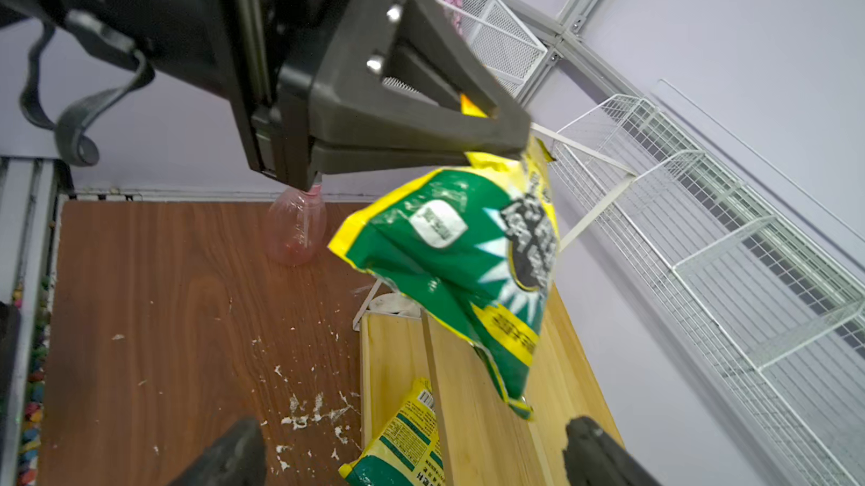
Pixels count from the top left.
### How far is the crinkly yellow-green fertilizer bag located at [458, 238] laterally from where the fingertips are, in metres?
right by 0.014 m

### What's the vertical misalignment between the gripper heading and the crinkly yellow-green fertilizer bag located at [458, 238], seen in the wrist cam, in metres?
up by 0.034 m

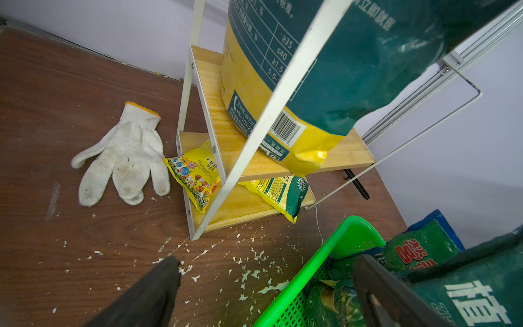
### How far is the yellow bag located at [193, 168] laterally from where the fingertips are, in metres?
left by 0.122 m

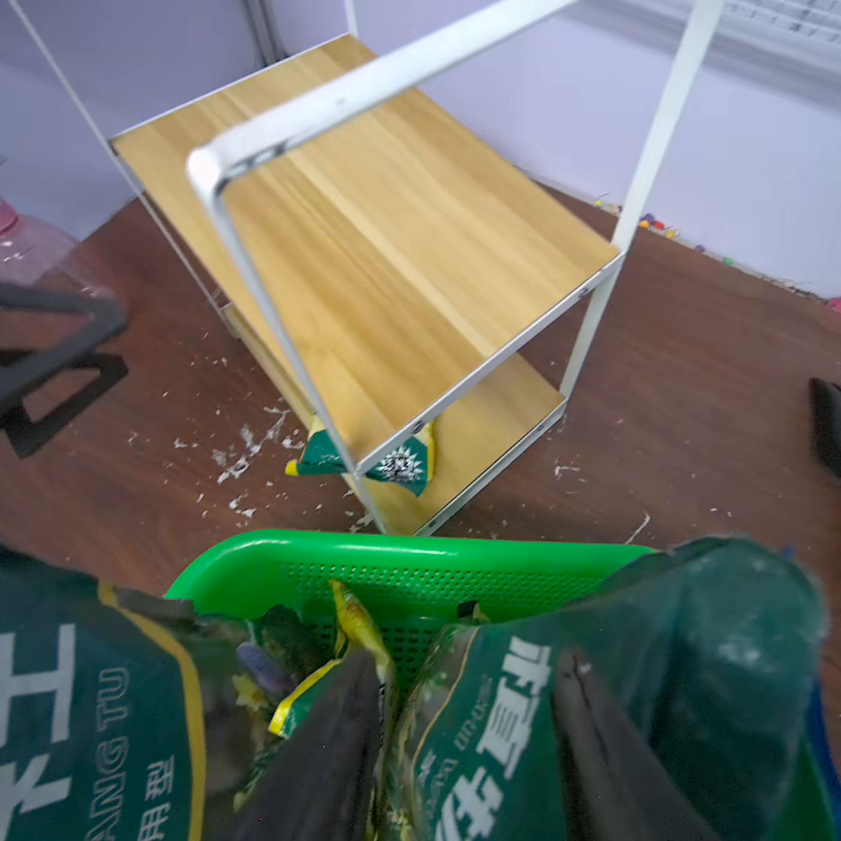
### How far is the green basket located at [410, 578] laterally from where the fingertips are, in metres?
left by 0.039 m

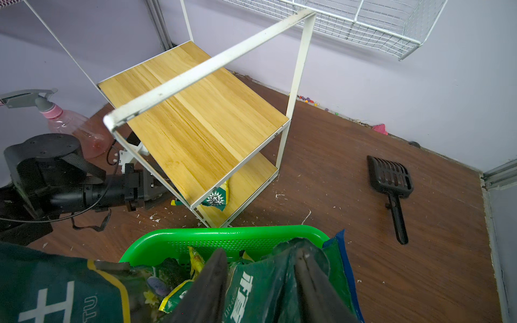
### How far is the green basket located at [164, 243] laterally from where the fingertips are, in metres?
left by 0.176 m

